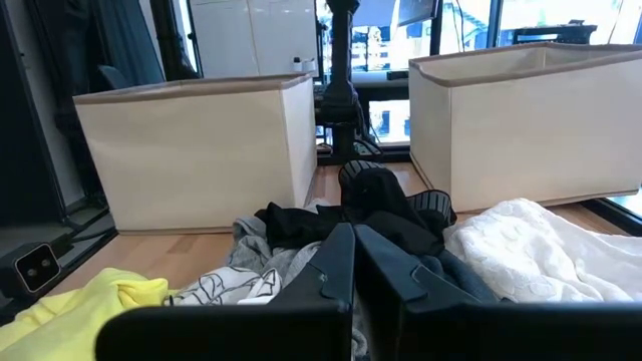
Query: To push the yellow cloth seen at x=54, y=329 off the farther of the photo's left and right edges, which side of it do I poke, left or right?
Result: left
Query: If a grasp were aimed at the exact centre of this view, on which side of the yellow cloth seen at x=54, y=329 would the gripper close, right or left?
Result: right
